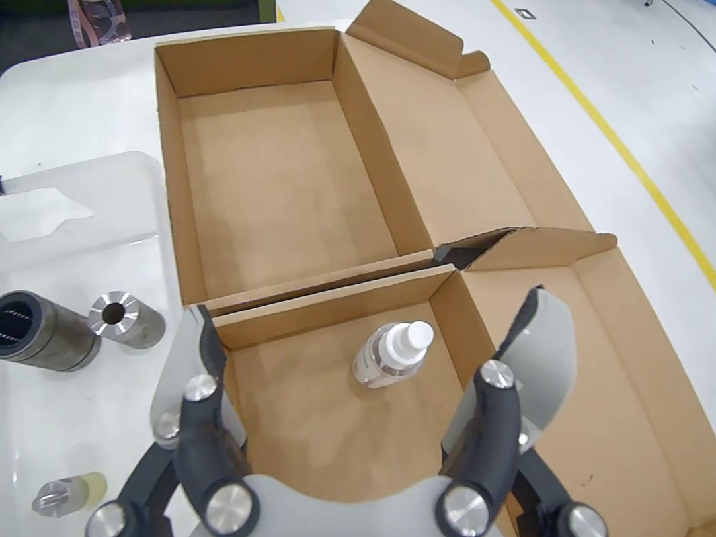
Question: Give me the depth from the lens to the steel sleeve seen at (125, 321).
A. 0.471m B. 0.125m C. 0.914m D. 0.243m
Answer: D

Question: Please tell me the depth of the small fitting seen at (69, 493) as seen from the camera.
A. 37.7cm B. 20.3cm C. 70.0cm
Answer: B

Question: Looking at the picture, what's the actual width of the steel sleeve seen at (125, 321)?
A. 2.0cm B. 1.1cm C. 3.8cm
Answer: C

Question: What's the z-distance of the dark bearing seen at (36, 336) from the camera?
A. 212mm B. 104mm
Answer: A

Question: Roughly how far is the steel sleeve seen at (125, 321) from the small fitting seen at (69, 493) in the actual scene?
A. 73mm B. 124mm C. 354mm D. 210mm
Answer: B

